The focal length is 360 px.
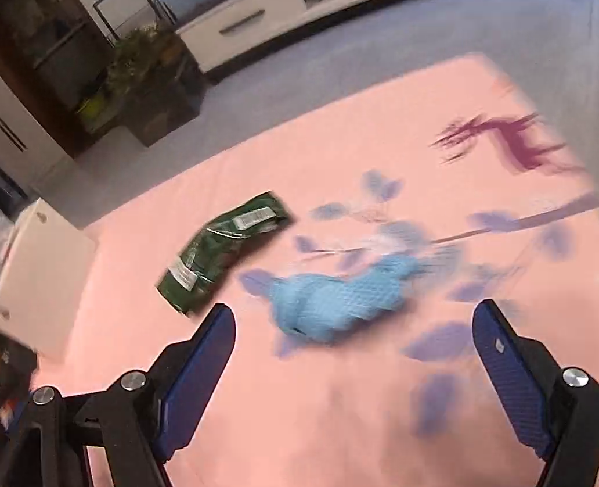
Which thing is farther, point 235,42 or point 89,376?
point 235,42

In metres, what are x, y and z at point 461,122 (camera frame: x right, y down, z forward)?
(0.144, -0.108, 0.285)

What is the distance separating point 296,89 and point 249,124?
0.224 metres

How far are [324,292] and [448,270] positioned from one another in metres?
0.085

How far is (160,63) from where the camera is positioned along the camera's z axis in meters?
1.609

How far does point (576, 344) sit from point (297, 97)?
1.244 meters

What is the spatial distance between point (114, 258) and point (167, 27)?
1.585m

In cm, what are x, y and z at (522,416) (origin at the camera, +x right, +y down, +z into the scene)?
(5.3, 4.5, 6.9)

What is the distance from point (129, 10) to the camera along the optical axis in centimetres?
152.0

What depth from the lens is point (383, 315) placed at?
0.231 meters

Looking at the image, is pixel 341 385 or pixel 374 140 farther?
pixel 374 140

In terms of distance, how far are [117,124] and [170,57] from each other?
93.3 cm

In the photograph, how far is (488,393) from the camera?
0.172 metres

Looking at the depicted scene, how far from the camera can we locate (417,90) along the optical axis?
13.13 inches

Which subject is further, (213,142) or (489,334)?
(213,142)

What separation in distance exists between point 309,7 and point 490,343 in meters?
1.688

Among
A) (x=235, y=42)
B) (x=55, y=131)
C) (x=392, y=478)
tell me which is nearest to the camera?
(x=392, y=478)

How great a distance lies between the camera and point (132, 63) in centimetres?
156.8

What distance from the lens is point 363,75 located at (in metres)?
1.129

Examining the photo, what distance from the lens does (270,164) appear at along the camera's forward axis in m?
0.372

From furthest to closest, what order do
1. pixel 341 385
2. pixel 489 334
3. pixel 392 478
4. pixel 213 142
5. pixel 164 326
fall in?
pixel 213 142
pixel 164 326
pixel 341 385
pixel 392 478
pixel 489 334

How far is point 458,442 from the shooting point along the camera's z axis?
6.54 inches

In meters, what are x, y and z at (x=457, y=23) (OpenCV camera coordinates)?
(0.579, -0.842, 1.085)
